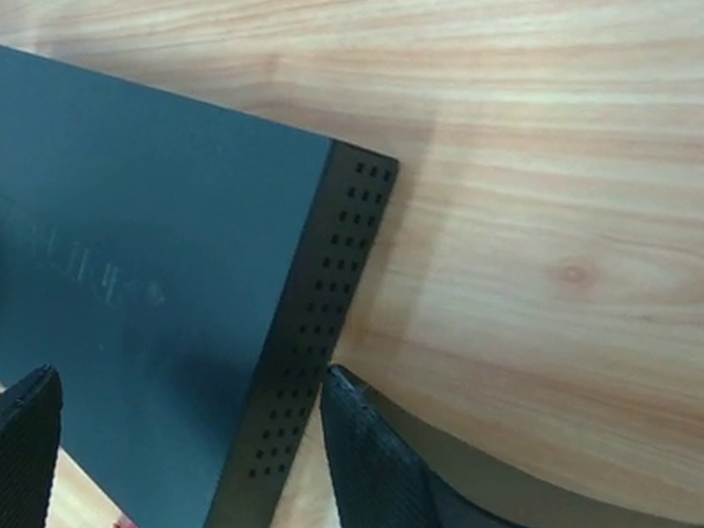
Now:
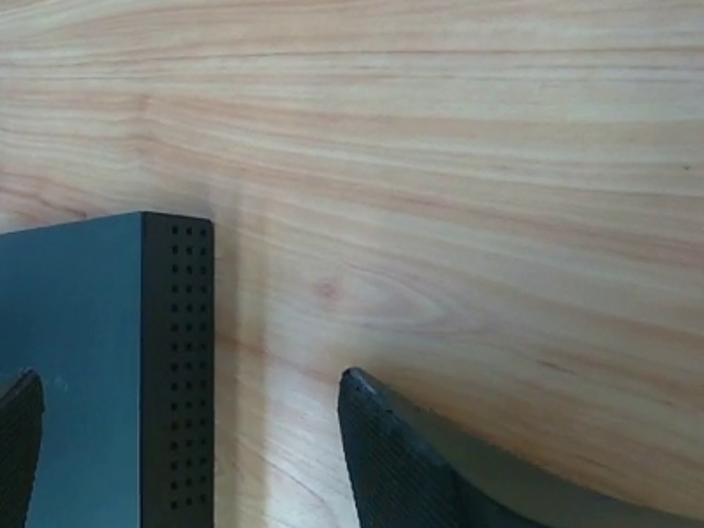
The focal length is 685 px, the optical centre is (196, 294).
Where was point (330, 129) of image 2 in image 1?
[568, 67]
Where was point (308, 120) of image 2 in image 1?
[532, 59]
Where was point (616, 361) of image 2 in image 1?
out of view
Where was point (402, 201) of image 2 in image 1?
[700, 149]
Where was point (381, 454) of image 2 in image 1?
on the gripper
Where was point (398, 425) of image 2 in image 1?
on the gripper
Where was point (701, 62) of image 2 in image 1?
out of view
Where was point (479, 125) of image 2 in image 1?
out of view
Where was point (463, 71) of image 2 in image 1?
out of view
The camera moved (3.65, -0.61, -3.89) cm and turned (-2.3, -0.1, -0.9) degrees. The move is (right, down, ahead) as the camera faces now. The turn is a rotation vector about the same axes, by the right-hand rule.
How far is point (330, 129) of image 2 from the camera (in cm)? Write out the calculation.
In image 1: (568, 67)
Lens distortion: small
Without the rotation = (568, 67) rotated by (2.3, 0.1, 0.9) degrees = (579, 42)
Shift in x = 579 - 330 = 249 px
Pixels from centre = 579 - 196 = 383 px
Depth = (focal length * move right - pixels from centre * move ahead) / shift = (685 * 3.65 - 383 * (-3.89)) / 249 = (2500.25 - (-1489.87)) / 249 = 3990.12 / 249 = 16.0 cm
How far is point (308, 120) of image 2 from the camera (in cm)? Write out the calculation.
In image 1: (532, 59)
Lens distortion: small
Without the rotation = (532, 59) rotated by (2.3, 0.1, 0.9) degrees = (542, 33)
Shift in x = 542 - 308 = 234 px
Pixels from centre = 542 - 196 = 346 px
Depth = (focal length * move right - pixels from centre * move ahead) / shift = (685 * 3.65 - 346 * (-3.89)) / 234 = (2500.25 - (-1345.94)) / 234 = 3846.19 / 234 = 16.4 cm
